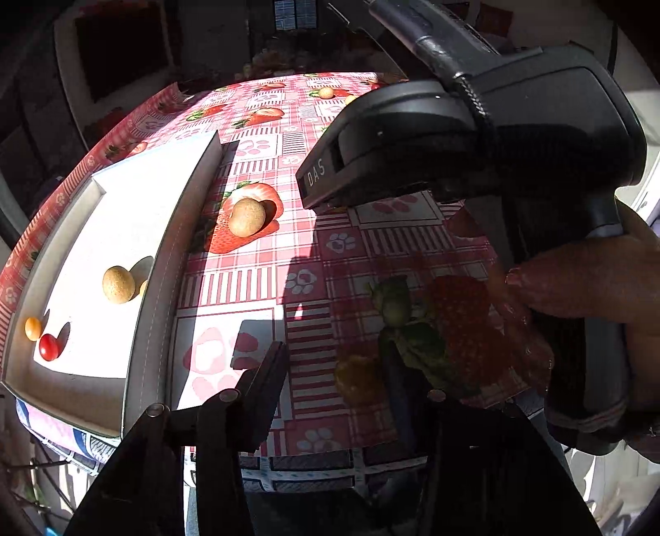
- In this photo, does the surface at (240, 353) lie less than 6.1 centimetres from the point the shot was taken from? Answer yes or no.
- No
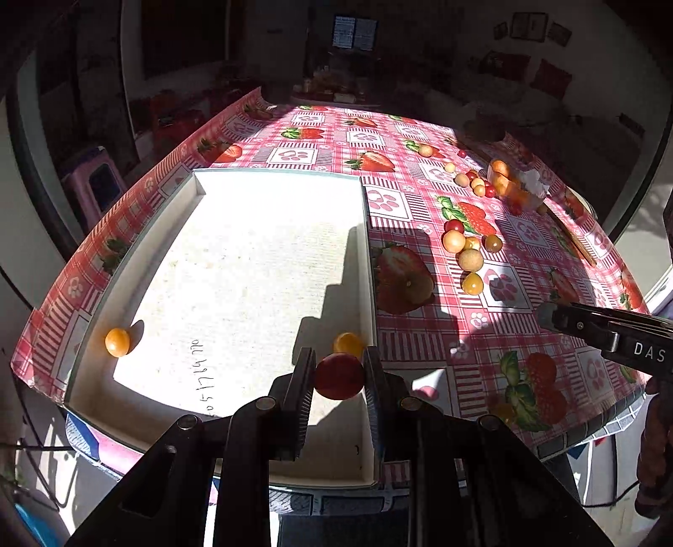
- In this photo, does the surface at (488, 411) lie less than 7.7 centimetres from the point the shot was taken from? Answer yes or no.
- No
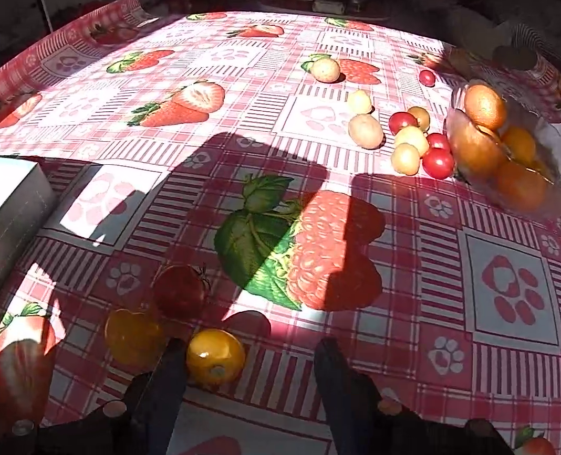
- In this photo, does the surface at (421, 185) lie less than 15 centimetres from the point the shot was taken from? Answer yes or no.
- No
